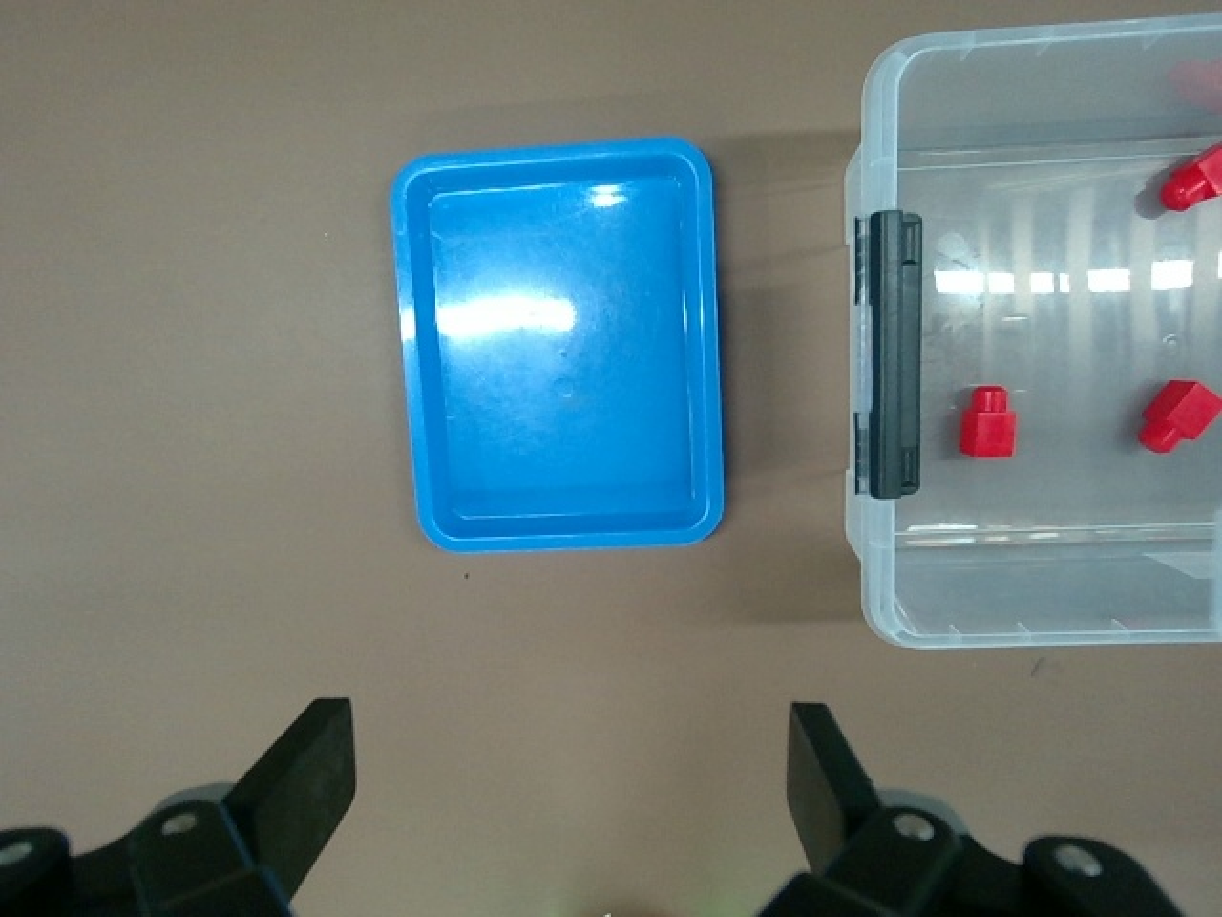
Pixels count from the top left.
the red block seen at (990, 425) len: 5.7 cm
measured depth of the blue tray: 63.4 cm
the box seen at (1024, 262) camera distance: 60.7 cm
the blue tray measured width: 26.6 cm
